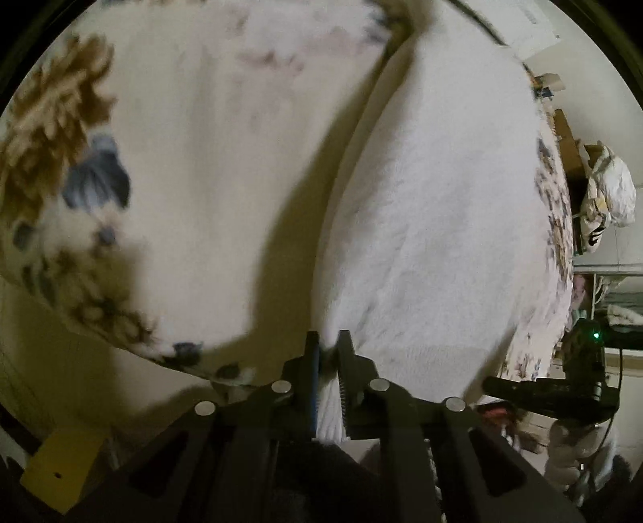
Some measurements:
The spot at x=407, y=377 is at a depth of 17 cm.
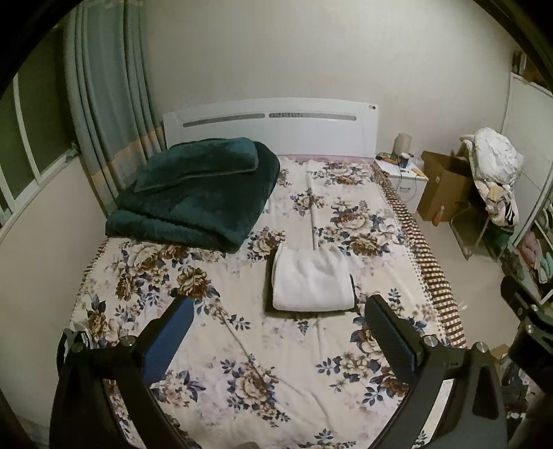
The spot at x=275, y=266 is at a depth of 68 cm.
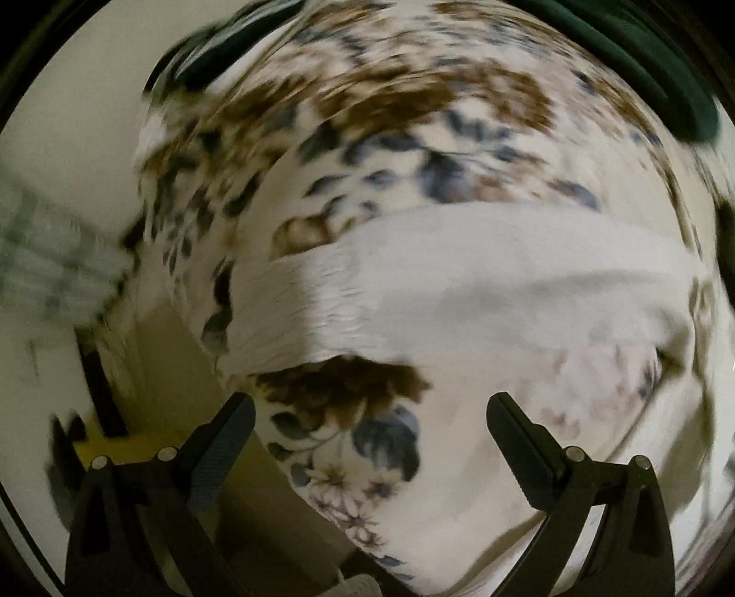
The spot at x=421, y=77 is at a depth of 21 cm.
